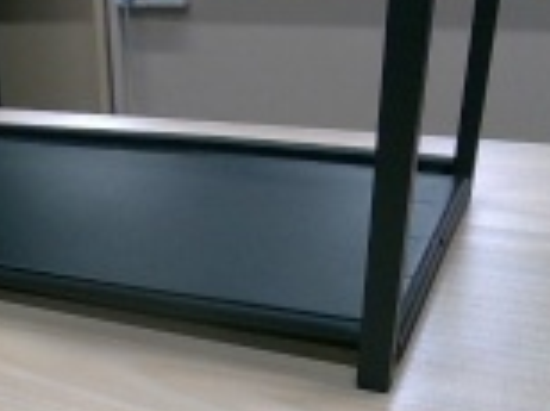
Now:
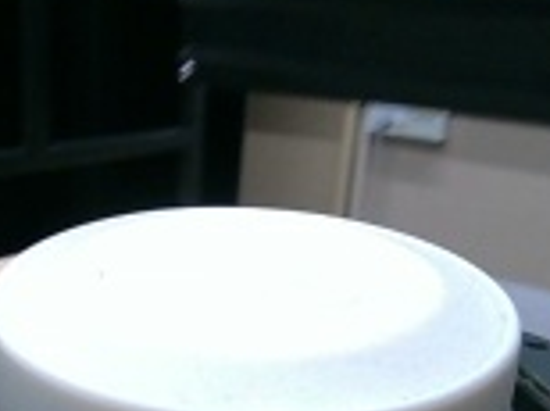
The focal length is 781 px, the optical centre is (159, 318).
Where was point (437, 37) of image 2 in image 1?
out of view
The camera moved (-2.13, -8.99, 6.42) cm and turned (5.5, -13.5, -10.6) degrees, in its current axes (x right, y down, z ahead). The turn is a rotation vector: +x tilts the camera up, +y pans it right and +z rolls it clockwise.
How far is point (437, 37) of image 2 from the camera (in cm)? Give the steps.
In image 1: out of view, so can't triangulate
Depth by eye ~ 29.8 cm
